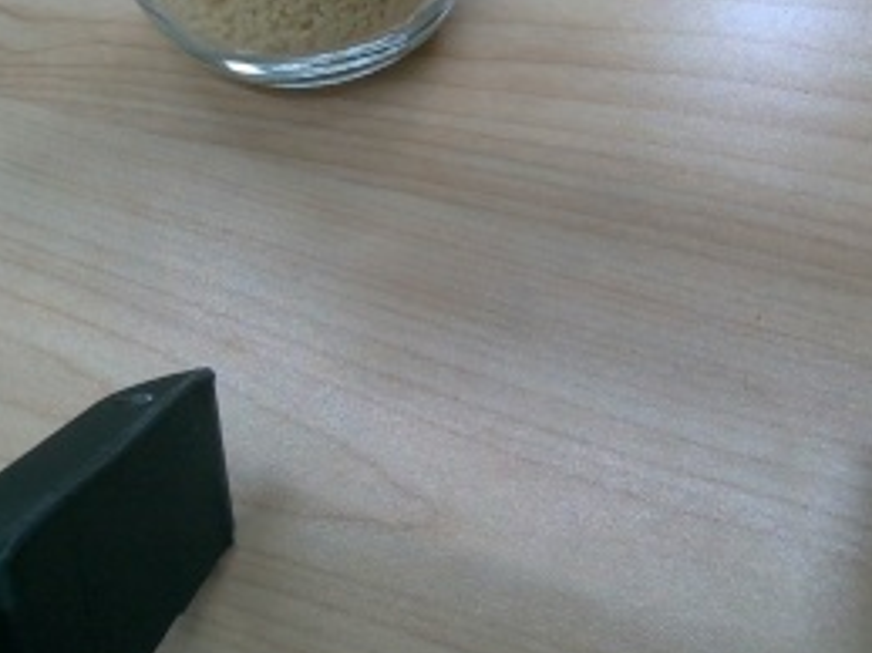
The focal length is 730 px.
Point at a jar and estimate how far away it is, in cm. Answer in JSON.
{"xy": [297, 15], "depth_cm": 11.1}
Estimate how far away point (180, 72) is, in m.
0.134
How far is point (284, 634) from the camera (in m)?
0.090
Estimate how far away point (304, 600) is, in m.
0.092
